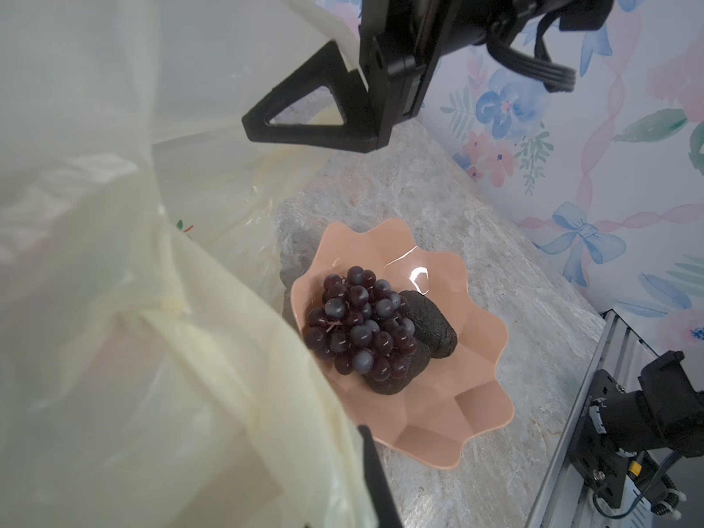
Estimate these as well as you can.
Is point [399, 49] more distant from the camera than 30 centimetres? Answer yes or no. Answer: no
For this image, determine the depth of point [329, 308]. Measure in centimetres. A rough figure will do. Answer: It's 26 centimetres away.
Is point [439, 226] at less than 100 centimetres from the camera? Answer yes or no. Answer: yes
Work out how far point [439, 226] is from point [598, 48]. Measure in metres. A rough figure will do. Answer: I get 0.41 metres.
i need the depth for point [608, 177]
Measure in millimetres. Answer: The depth is 566 millimetres.
